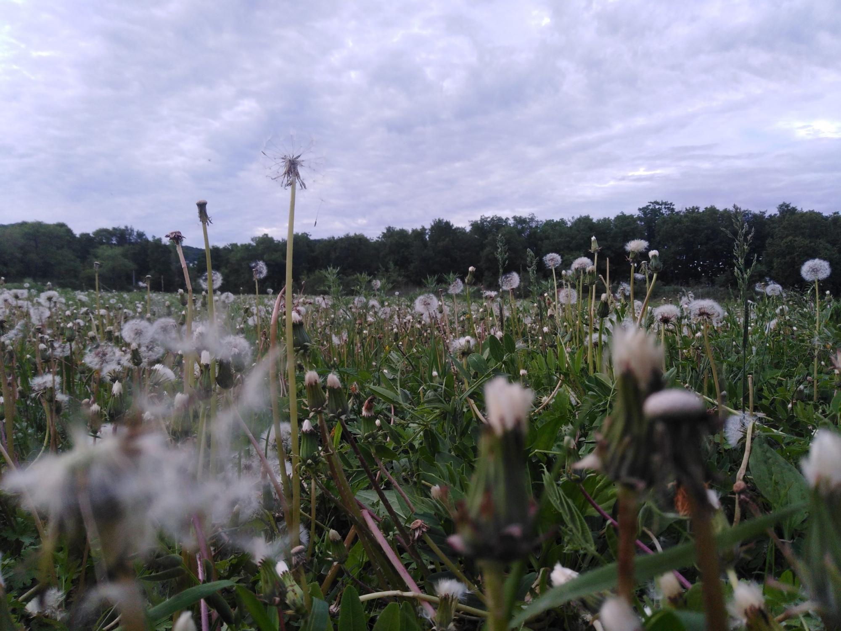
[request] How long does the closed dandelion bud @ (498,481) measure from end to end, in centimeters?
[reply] ~2.6 centimeters
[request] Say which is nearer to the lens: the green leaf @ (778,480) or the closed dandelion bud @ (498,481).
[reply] The closed dandelion bud
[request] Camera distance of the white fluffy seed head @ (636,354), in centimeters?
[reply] ~8.4 centimeters
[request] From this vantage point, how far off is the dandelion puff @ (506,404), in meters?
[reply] ~0.086 meters
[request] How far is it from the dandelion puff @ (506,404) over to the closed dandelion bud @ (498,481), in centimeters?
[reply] ~1.2 centimeters
